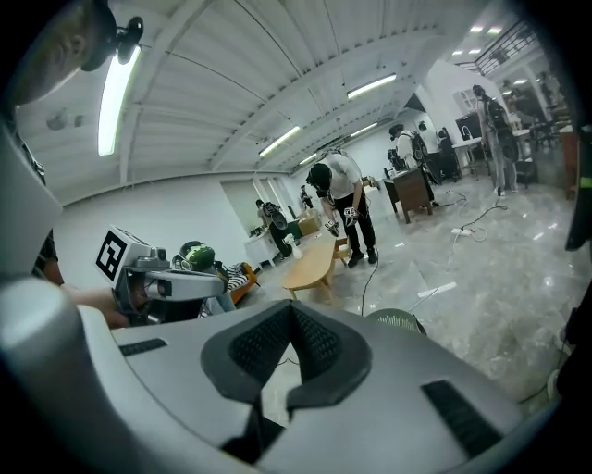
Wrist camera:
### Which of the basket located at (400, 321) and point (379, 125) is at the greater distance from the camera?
Point (379, 125).

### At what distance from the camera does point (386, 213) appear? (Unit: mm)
About 2790 mm.

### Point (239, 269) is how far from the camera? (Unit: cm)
About 239.5 cm.

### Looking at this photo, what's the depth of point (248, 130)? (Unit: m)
About 2.228 m.

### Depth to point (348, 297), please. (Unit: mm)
About 1301 mm.

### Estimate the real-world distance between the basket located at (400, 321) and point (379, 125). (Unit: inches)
About 239.4 in.

